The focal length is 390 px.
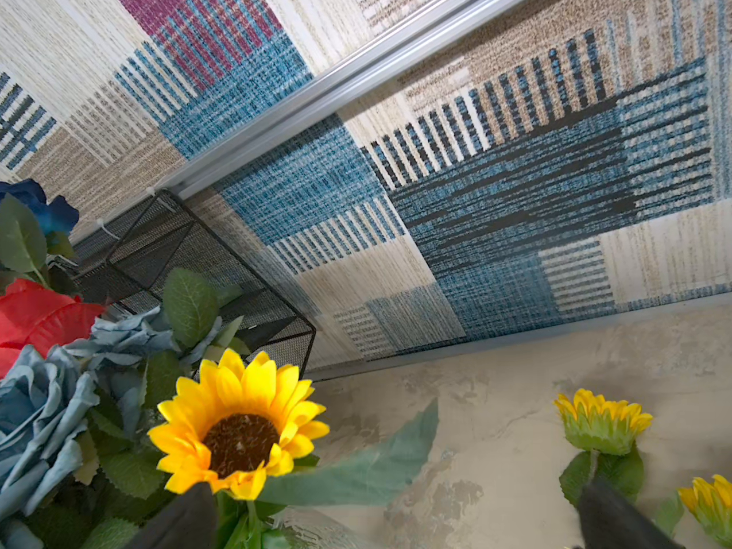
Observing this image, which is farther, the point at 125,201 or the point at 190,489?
the point at 125,201

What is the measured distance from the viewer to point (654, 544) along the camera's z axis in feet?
0.218

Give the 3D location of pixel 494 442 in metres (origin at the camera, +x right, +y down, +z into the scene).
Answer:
(0.154, 0.187, 0.445)

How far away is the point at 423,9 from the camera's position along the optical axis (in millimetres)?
350

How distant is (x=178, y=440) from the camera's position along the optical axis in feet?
0.571

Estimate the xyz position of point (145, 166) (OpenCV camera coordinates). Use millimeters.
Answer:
(-289, -132, 545)

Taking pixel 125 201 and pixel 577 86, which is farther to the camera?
pixel 125 201

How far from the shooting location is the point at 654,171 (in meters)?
0.381

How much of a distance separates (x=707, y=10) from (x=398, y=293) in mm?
429

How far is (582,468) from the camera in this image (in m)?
0.360

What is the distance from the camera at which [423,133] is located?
425 mm

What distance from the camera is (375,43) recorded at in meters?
0.375

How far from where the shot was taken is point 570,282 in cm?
48.4

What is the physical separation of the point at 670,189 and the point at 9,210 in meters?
0.595

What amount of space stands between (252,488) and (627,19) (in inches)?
16.71

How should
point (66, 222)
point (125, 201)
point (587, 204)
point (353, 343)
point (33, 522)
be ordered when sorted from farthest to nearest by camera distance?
point (353, 343) > point (125, 201) > point (587, 204) > point (66, 222) > point (33, 522)

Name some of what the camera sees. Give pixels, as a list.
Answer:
- vase sunflower (238, 433)

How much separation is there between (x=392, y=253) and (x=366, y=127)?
0.163 meters
